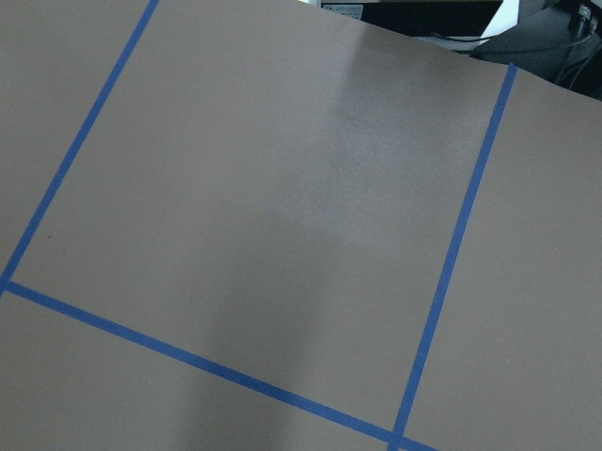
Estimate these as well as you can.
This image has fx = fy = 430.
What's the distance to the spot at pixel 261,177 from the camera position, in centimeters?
45.0 cm
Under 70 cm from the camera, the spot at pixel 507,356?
yes
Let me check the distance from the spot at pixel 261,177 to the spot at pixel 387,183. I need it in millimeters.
130 mm
